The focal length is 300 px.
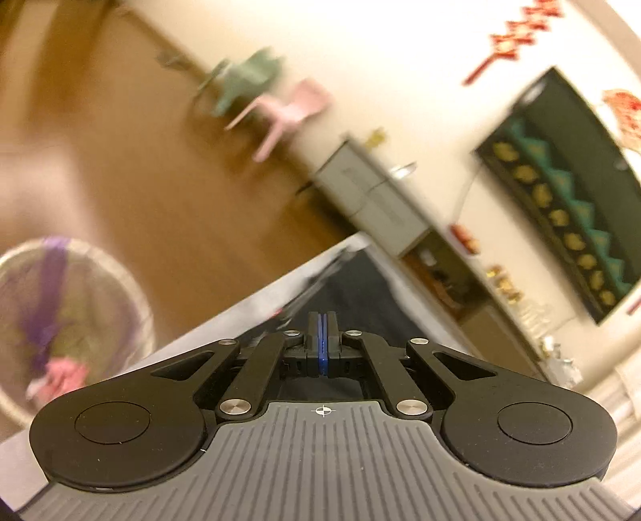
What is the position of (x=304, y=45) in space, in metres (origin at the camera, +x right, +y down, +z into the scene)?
(-0.176, -1.481, 1.792)

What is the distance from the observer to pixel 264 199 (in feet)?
4.792

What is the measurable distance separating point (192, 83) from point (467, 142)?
6.643ft

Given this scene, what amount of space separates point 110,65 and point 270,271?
5.921ft

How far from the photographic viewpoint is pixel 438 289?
154.4cm

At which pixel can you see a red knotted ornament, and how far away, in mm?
(517, 36), 1220 mm

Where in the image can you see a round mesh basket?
(119, 289)

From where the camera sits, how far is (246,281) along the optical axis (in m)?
1.012

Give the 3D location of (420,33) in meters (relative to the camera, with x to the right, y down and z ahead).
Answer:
(0.584, -1.389, 1.478)

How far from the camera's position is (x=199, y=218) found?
41.55 inches

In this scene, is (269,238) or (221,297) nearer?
(221,297)

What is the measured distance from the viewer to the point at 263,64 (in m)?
1.923

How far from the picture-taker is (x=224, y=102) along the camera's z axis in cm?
180.6

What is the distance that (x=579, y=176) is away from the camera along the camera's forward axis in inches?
48.02

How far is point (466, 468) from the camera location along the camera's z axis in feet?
0.134

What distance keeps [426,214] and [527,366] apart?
1074mm

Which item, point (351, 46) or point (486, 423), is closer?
point (486, 423)

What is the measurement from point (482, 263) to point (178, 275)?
1.666 metres
